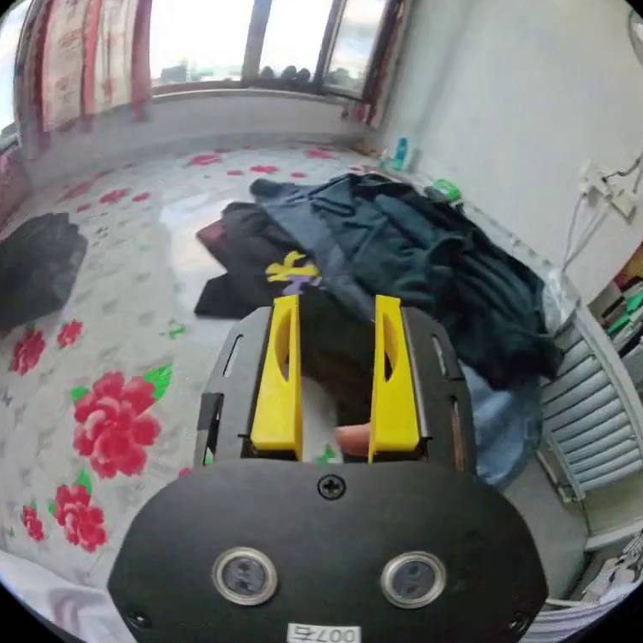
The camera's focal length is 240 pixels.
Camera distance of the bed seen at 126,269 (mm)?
617 mm
